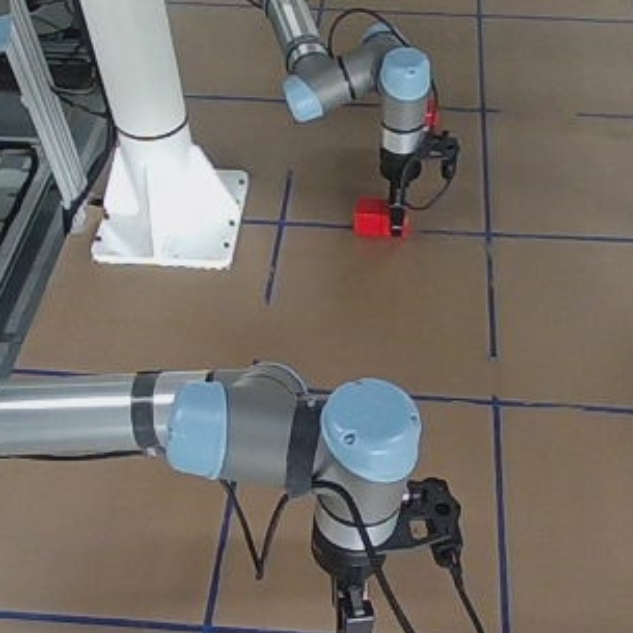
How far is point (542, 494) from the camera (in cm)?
114.2
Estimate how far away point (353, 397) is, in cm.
57.6
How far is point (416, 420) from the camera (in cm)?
57.8
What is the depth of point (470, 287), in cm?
138.7
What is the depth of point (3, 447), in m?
0.729
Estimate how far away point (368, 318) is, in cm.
134.4
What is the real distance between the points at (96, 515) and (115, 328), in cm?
36.4
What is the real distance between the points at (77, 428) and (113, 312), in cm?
68.4
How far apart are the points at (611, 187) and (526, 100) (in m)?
0.323
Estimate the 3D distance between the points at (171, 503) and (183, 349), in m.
0.297
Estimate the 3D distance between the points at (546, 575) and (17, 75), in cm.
113.5
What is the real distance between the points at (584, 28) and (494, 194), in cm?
69.4
